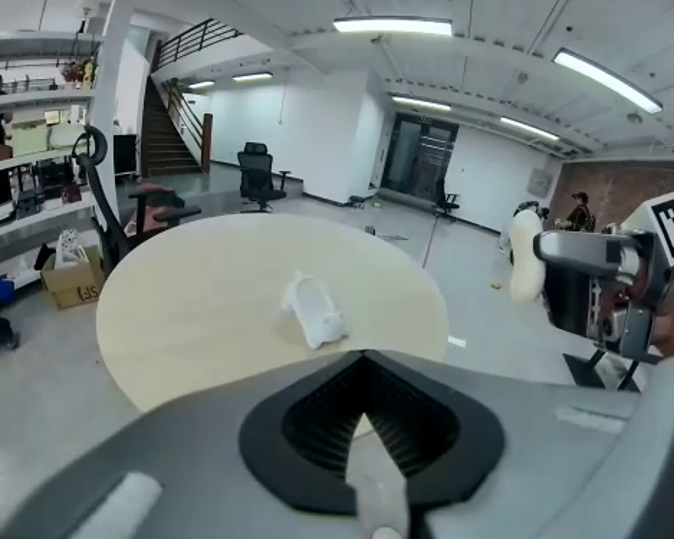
Work out whether the spot at pixel (418, 240) or the spot near (315, 312) is the more distant one.
the spot at pixel (418, 240)
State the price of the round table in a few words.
Can't tell from the photo.
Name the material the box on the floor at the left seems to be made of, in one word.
Cardboard
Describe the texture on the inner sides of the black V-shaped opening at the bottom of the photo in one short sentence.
The inner sides are lined with rows of small ridges.
